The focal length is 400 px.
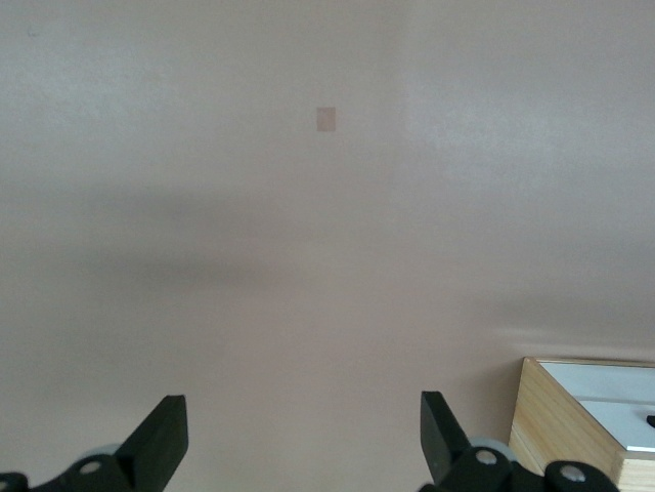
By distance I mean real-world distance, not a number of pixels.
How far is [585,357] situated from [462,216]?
0.292 meters

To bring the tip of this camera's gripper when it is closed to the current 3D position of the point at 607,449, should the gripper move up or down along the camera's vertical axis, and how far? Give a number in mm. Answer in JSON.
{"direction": "down", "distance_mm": 145}

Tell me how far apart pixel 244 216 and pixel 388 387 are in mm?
330

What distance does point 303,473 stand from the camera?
0.632m

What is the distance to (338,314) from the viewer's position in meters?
0.568

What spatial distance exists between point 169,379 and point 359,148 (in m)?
0.436

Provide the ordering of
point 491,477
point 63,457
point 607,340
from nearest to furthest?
point 491,477 < point 607,340 < point 63,457

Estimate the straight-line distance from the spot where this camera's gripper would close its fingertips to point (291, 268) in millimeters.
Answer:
391

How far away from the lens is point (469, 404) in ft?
1.982

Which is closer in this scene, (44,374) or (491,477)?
(491,477)

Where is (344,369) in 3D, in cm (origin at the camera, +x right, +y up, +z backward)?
(2.0, -17.7, -58.9)

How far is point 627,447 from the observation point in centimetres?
39.7

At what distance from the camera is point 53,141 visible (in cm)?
51.0

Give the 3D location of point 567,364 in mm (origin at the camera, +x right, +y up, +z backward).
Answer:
(340, -163, -565)

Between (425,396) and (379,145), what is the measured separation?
0.416 m

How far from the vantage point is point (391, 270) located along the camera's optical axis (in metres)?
0.553

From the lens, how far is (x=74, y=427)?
61.0 cm

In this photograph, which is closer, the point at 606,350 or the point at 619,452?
the point at 619,452

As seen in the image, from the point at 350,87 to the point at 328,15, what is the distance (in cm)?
8.7

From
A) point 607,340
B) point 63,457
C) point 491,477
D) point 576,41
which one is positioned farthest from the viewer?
point 63,457

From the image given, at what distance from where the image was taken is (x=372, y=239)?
1.779ft

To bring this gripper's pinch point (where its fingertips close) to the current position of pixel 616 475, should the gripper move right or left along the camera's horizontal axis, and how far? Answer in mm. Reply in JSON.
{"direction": "right", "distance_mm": 299}

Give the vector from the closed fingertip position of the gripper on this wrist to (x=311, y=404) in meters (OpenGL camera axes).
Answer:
(-0.019, -0.172, -0.438)

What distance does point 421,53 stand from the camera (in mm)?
487

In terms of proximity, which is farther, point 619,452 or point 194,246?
point 194,246

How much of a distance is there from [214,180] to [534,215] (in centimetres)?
43.3

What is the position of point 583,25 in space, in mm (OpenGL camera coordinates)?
(309, 275, -480)
